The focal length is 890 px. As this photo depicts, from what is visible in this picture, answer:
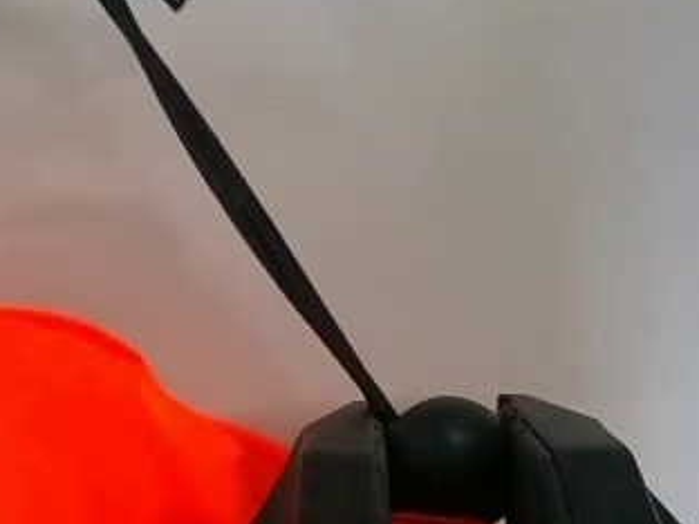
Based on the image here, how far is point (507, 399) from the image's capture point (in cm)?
9.8

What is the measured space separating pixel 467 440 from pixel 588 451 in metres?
0.01

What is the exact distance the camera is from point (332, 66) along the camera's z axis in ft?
0.46

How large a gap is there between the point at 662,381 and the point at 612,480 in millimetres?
59

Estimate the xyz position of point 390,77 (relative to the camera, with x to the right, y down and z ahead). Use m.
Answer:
(0.006, -0.028, 0.141)

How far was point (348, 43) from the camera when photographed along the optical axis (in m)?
0.14

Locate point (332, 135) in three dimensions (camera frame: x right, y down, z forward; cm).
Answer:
(-0.2, -1.9, 13.5)

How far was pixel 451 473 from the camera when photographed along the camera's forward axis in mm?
89

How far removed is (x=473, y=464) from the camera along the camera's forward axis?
0.294 ft

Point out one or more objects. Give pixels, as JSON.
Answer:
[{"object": "small black cord stopper", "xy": [446, 457]}]

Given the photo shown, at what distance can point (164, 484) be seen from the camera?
0.347 ft

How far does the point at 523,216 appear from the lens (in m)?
0.14

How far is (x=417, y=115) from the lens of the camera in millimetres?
139
